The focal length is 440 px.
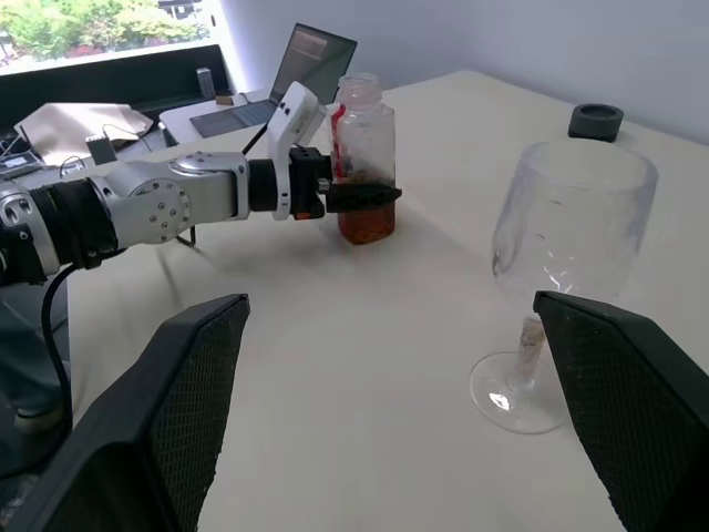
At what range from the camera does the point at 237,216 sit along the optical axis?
0.387 m

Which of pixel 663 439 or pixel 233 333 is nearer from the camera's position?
pixel 663 439

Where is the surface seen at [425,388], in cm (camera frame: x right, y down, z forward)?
(5.4, 8.6, 30.4)

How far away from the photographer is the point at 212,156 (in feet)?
1.221

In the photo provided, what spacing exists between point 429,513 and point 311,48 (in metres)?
0.919

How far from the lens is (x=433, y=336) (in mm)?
340

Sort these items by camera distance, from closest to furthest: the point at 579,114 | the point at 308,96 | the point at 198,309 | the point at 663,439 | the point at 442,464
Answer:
the point at 663,439 → the point at 198,309 → the point at 442,464 → the point at 308,96 → the point at 579,114

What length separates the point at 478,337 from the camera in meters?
0.335

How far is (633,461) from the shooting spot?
0.070m

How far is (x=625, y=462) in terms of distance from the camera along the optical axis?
0.071m

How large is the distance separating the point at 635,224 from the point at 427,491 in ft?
0.586

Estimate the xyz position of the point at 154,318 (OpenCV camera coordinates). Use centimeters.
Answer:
(-16.7, 4.6, 37.5)

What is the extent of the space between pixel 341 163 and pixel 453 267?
0.459 feet

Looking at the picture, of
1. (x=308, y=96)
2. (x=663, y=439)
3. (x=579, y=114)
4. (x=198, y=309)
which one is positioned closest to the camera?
(x=663, y=439)

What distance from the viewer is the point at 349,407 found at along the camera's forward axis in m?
0.296

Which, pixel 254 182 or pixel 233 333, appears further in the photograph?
pixel 254 182

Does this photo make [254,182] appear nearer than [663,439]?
No

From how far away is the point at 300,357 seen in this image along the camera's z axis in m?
0.333

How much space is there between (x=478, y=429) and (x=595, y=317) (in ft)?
0.727

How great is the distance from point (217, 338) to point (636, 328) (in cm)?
7.4

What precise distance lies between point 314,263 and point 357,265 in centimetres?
4.2

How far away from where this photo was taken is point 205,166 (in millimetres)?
360

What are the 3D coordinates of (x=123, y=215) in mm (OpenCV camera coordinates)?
(-169, -38, 327)
